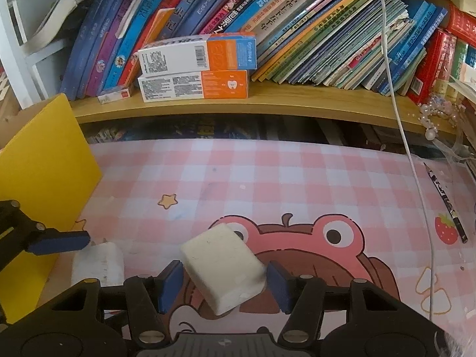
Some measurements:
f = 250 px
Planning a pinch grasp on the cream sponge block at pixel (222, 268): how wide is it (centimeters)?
4.2 cm

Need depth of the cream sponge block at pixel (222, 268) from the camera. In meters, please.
0.147 m

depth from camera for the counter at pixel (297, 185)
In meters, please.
0.241 m

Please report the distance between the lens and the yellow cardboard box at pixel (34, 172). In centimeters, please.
17.2 cm

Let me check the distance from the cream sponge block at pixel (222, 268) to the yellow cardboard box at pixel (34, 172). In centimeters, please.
18.5 cm

